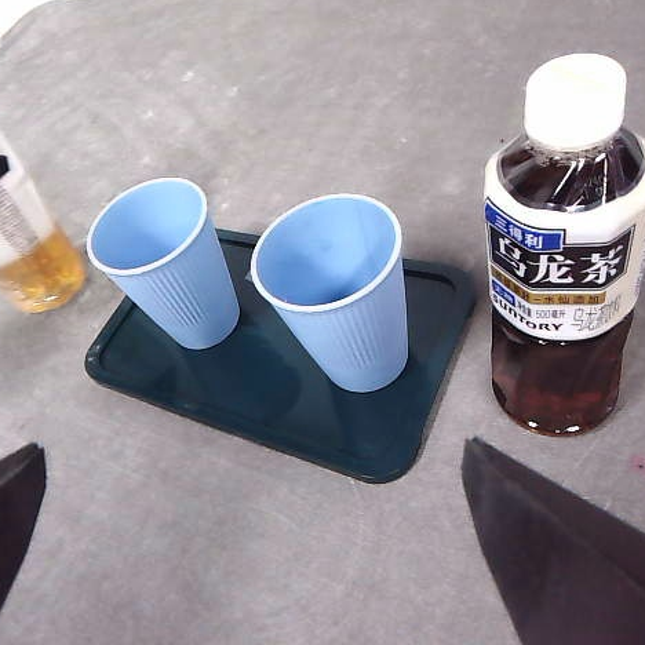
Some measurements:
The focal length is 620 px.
Q: Advance the TCP 24 centimetres along its approach direction: would it remain short of the bottle at [571, 189]? True or false?
A: False
Q: Along the approach vector, what's the offset from the TCP to the tray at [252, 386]? Reply in plain English.
A: The fingertips would come level with the tray after a forward move of 27.9 centimetres.
Q: What lateral offset separates the tray from the gripper's fingertips? Reply in plain English.
A: The off-center distance of the tray from the gripper centerline is 0.1 centimetres to the left.
Q: Looking at this wrist-camera photo, should the end effector go up or down to be pointed right at the bottle at [571, 189]? Reply in plain English.
A: Per the wrist feed, pointing the jaws at the bottle at [571, 189] needs a move up.
Q: So is the bottle at [571, 189] left of the fingers, or right of them? Reply in plain English.
A: To grasp the bottle at [571, 189], the jaws have to slide right.
